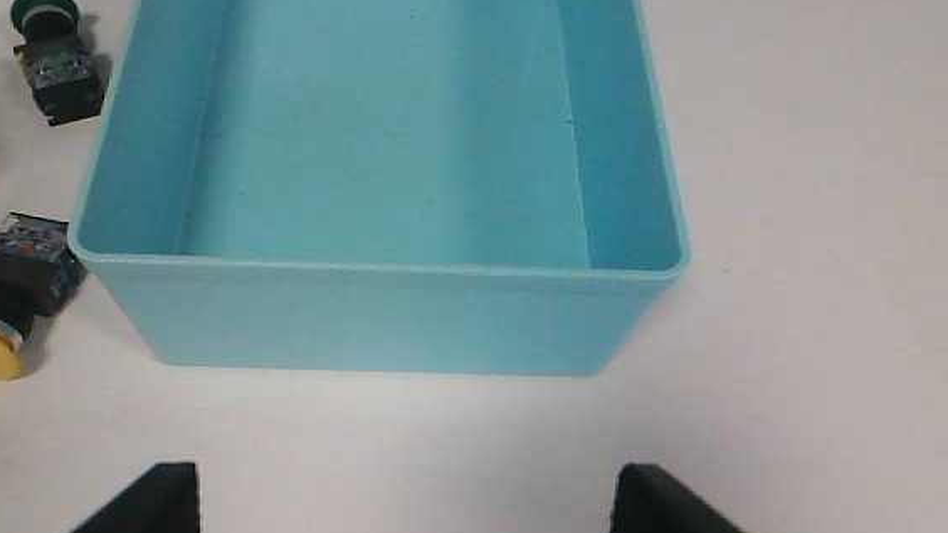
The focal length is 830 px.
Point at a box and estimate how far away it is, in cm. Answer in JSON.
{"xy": [382, 153], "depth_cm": 47.4}
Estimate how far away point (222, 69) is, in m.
0.502
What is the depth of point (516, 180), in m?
0.467
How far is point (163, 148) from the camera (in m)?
0.417
